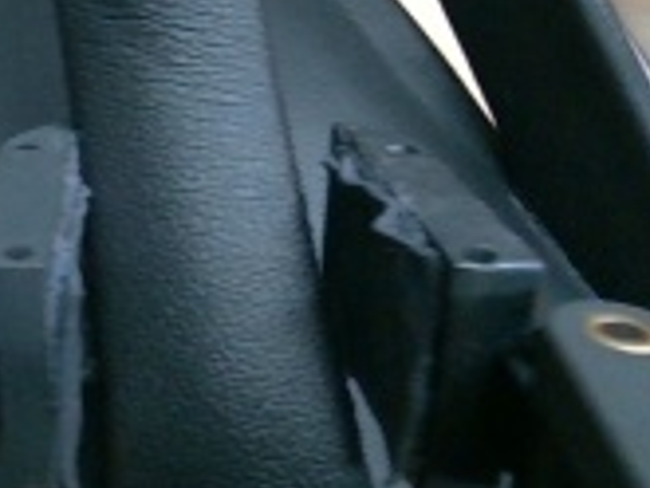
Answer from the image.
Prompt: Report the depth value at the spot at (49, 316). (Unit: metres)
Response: 0.074 m.

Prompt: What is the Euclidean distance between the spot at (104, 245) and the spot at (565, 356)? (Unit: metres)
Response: 0.046 m.

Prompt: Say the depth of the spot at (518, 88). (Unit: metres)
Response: 0.193 m.

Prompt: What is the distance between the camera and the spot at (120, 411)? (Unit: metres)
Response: 0.088 m.

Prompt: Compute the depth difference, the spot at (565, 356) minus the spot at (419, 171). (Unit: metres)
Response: -0.026 m.

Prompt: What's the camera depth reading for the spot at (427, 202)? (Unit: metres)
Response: 0.094 m.

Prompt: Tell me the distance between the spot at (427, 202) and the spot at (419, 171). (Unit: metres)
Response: 0.009 m.

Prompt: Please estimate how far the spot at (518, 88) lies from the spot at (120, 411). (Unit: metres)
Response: 0.131 m.

